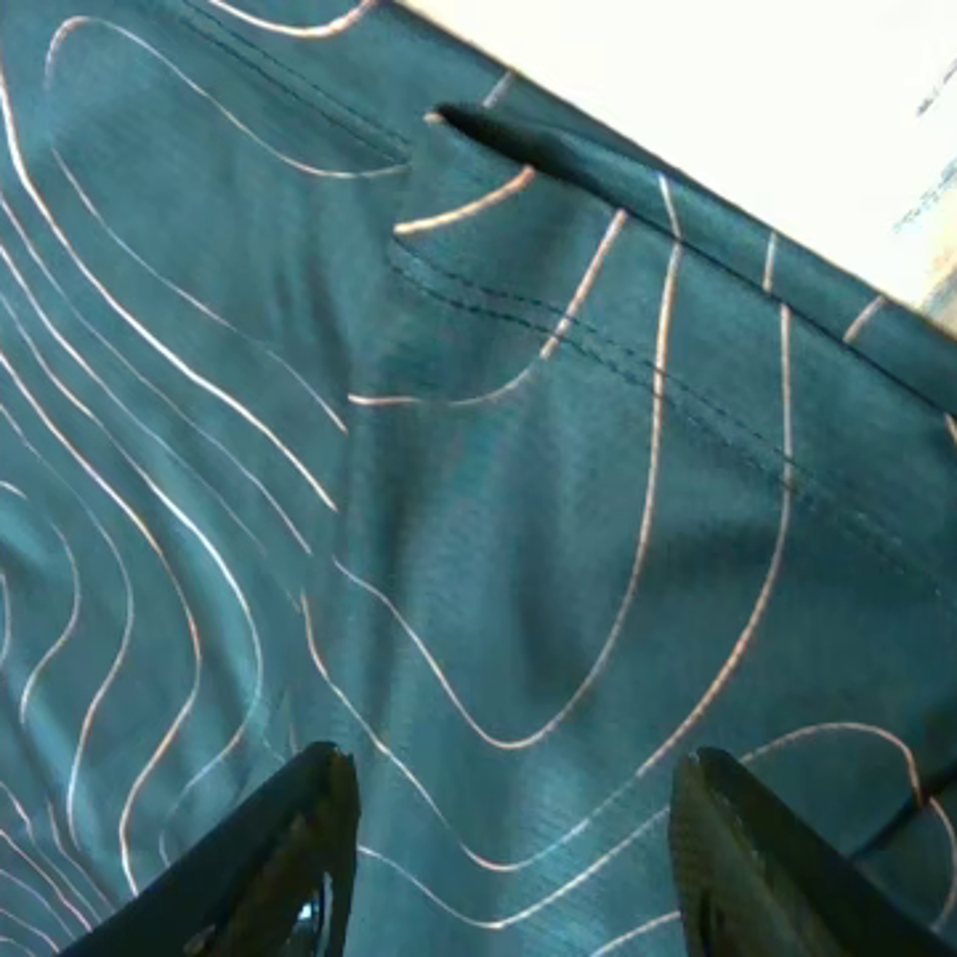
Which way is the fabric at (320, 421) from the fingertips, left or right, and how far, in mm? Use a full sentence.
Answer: Lining my fingers up with the fabric at (320, 421) takes a sideways move of 33 mm to the left.
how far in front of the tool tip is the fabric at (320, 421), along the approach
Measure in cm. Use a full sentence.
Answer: Along the tool axis, the fabric at (320, 421) sits beyond the tool tip by 6.7 cm.
